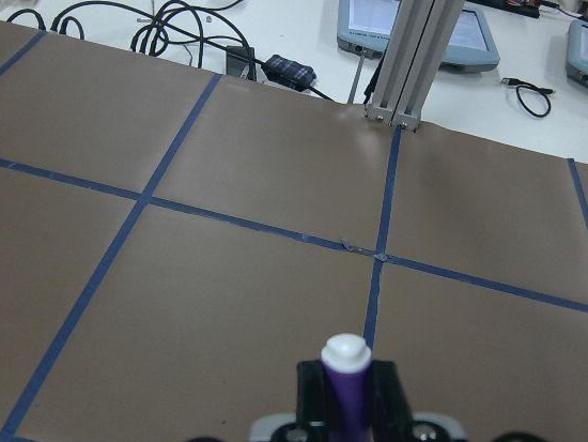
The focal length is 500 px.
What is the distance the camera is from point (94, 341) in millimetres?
405

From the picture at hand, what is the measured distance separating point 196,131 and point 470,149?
0.344 metres

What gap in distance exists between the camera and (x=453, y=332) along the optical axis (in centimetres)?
45.3

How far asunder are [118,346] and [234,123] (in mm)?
300

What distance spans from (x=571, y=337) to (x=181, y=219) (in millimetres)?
393

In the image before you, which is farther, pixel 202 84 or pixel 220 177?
pixel 202 84

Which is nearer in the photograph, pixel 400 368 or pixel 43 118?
pixel 400 368

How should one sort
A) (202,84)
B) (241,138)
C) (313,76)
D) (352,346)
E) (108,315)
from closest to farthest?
(352,346)
(108,315)
(241,138)
(202,84)
(313,76)

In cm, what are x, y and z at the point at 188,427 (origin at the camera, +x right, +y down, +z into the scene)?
(-7.8, 15.3, 37.2)

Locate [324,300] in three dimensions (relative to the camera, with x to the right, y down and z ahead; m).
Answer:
(0.028, 0.073, 0.457)

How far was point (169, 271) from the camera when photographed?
1.497ft

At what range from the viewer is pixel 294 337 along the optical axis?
430 millimetres

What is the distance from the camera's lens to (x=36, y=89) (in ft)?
1.939

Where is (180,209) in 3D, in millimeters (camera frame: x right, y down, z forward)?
(-115, -12, 506)

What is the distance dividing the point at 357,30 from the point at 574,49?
433 mm

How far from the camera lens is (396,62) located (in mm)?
565

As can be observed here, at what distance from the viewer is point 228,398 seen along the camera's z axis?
38.9 centimetres

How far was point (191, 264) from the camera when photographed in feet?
1.521

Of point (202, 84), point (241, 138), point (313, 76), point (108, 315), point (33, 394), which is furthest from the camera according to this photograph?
point (313, 76)

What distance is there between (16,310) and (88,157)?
0.606 feet

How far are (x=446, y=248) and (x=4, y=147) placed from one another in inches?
18.69

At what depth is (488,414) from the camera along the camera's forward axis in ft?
1.337

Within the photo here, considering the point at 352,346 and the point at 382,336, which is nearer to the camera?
the point at 352,346
